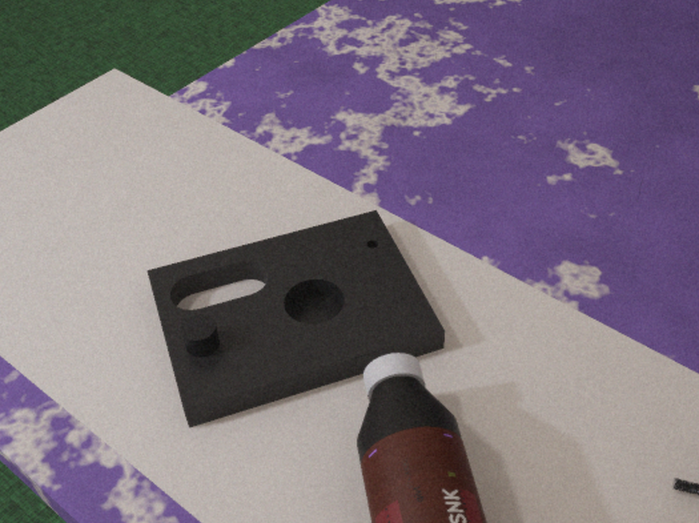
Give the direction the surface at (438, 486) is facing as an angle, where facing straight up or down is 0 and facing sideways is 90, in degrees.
11

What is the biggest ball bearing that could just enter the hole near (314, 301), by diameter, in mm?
35

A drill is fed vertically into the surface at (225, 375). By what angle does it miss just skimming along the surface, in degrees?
90

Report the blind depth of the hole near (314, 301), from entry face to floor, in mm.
15

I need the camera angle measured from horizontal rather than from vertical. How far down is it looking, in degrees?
45

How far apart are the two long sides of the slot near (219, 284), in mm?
28

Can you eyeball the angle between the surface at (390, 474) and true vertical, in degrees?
55

